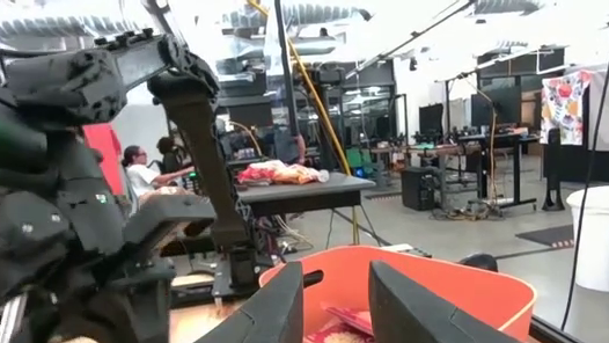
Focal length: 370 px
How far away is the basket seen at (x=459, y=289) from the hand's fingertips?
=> The Euclidean distance from the gripper fingertips to the basket seen at (x=459, y=289) is 36.9 cm.
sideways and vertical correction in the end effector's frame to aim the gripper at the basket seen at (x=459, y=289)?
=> The alignment correction needed for the basket seen at (x=459, y=289) in the gripper's own frame is 16.9 cm to the right and 18.0 cm down.
